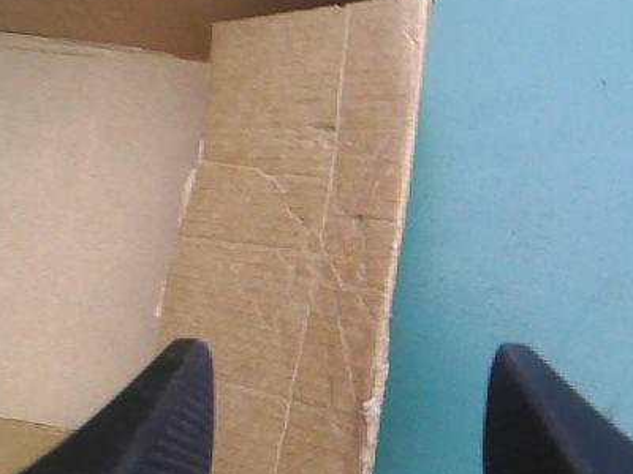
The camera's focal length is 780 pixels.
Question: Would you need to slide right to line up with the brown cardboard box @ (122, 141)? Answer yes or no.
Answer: No.

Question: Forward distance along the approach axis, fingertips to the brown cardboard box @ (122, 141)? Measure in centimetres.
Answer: That'd be 23.9 cm.

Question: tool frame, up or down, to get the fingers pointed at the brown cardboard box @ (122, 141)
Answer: Go down.

